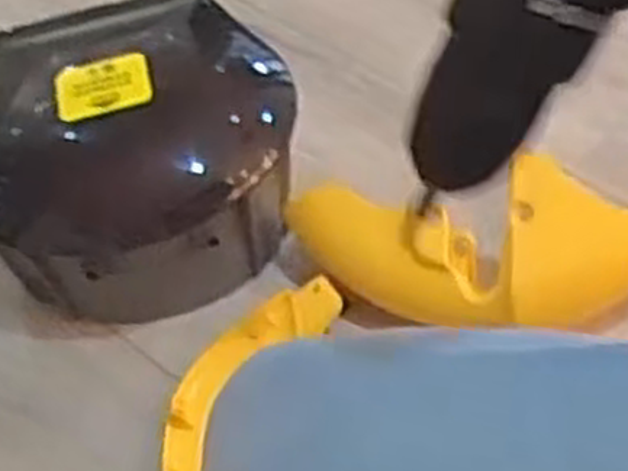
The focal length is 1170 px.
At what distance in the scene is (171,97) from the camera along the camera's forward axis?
1029 millimetres

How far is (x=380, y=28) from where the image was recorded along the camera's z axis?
4.143 ft

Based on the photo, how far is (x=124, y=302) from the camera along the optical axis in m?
1.019

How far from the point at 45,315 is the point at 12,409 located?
4.09 inches

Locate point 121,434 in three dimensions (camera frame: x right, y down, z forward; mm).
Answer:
(-160, 165, 973)

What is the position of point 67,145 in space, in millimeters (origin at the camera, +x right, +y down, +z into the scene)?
(-215, -79, 1026)

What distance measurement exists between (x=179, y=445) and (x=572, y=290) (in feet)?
1.122

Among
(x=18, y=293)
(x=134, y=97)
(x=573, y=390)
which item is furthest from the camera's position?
(x=18, y=293)

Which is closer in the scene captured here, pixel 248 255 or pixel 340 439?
pixel 340 439

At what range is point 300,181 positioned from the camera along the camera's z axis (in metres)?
1.118

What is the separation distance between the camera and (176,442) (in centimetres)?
94.8

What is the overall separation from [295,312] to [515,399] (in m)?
0.598

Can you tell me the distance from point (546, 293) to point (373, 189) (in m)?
0.255

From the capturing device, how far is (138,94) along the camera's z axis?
970 millimetres

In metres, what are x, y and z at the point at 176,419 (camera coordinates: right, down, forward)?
(-0.112, 0.150, 0.955)

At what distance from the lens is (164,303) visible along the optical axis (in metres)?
1.036

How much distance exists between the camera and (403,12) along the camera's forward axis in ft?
4.178

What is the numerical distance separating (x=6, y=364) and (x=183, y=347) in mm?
157

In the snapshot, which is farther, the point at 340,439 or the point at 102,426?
the point at 102,426

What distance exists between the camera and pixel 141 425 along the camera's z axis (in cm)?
97.7

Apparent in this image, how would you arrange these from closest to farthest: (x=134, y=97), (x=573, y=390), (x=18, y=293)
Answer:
(x=573, y=390), (x=134, y=97), (x=18, y=293)

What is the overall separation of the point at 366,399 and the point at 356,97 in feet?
2.714

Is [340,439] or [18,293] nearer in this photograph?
[340,439]
